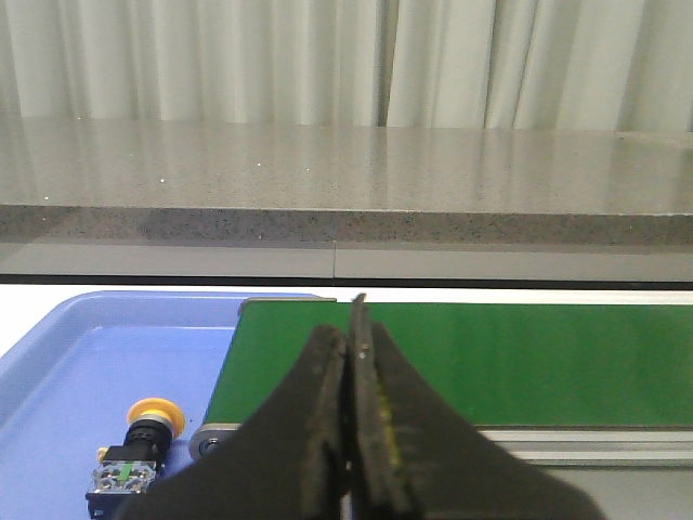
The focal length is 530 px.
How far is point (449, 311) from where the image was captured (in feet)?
1.41

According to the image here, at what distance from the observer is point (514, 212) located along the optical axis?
1.910 feet

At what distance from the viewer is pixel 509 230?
594mm

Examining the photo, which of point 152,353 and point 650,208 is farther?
point 650,208

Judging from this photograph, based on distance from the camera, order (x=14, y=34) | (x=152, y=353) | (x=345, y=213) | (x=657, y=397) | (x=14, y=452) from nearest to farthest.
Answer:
(x=657, y=397), (x=14, y=452), (x=152, y=353), (x=345, y=213), (x=14, y=34)

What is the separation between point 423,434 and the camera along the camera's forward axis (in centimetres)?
7.3

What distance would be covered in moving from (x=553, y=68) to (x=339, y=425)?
1.11 m

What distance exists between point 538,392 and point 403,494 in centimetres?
30.2

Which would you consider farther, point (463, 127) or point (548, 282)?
point (463, 127)

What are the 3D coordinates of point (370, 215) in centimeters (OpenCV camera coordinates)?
(2.6, -2.3, 58.7)

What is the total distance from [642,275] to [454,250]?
225mm

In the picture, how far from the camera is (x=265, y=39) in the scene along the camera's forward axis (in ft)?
3.29

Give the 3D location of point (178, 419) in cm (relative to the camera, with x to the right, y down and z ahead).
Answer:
(-11.8, 12.8, 37.2)

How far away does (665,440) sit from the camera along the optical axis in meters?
0.31

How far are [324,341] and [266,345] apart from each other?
0.29 meters

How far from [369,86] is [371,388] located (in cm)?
101.7

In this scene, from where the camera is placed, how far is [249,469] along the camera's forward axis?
0.07 meters

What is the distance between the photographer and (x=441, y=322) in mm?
413

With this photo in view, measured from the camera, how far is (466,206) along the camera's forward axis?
602 mm

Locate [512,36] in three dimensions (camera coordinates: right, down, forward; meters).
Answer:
(0.317, -0.383, 1.026)

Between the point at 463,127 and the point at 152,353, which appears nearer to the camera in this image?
the point at 152,353

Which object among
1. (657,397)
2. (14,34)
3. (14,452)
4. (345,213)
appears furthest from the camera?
(14,34)

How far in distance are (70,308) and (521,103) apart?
90.2cm
